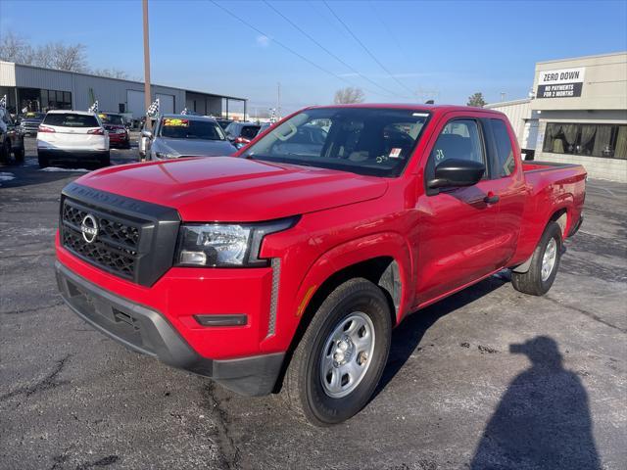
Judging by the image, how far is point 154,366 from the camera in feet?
12.0

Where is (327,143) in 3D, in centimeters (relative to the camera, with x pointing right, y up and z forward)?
(11, 72, 402)

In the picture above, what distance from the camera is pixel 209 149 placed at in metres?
10.4

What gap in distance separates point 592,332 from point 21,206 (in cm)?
926

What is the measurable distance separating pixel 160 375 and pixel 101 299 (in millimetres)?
1016

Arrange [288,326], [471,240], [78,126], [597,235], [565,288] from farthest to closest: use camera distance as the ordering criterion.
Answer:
1. [78,126]
2. [597,235]
3. [565,288]
4. [471,240]
5. [288,326]

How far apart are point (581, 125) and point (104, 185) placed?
26.9 meters

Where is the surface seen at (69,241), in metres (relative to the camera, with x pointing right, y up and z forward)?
(-1.50, -0.04, 3.12)

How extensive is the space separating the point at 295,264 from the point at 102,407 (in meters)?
1.63

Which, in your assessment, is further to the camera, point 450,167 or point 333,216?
point 450,167

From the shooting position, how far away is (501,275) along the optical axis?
6684mm

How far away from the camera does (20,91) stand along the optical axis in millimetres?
43094

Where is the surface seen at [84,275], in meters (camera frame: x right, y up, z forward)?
(-1.30, -0.23, 2.90)

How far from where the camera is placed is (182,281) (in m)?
2.41

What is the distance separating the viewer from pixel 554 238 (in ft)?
19.0

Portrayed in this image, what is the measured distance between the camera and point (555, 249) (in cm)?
591

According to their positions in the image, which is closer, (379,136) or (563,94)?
(379,136)

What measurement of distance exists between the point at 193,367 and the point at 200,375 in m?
0.10

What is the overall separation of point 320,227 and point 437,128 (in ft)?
5.10

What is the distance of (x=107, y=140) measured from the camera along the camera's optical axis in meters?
15.1

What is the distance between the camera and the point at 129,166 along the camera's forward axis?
11.1ft

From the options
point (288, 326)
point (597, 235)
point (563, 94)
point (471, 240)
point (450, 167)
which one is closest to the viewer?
point (288, 326)
